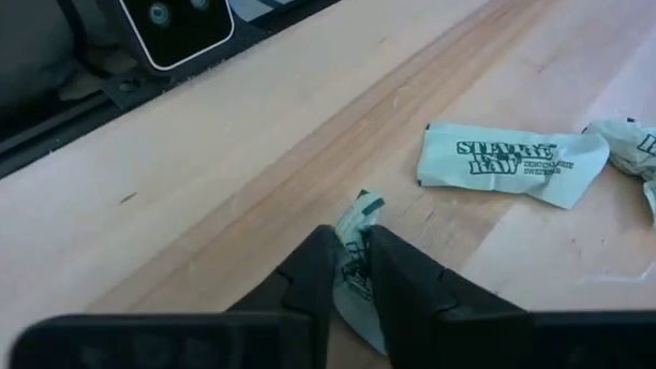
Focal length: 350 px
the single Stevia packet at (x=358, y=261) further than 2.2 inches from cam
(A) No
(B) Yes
(B) Yes
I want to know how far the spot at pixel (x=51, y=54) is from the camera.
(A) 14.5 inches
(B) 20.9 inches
(A) 14.5 inches
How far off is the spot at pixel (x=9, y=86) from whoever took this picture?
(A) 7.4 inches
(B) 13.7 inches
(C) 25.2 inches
(B) 13.7 inches
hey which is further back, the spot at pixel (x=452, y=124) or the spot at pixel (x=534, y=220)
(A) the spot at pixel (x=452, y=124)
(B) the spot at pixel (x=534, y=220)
(A) the spot at pixel (x=452, y=124)
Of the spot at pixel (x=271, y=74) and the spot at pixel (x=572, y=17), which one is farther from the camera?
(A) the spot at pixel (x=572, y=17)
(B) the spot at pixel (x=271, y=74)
(A) the spot at pixel (x=572, y=17)
